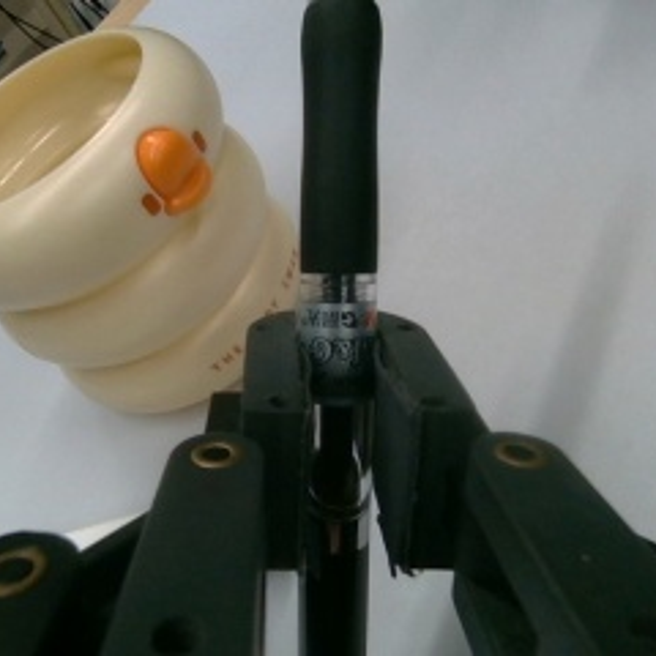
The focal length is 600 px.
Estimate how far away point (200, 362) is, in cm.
19.2
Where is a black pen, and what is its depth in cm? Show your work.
Location: (334, 591)
Edges: (299, 327), (372, 328)
Span in pixels = √((372 − 299)² + (328 − 327)²) = 73 px
Physical span ≈ 1.1 cm
Depth = focal length × physical span ÷ span in pixels = 600 × 1.1 ÷ 73 = 9.0 cm
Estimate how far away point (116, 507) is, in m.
0.207
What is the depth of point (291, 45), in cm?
34.1
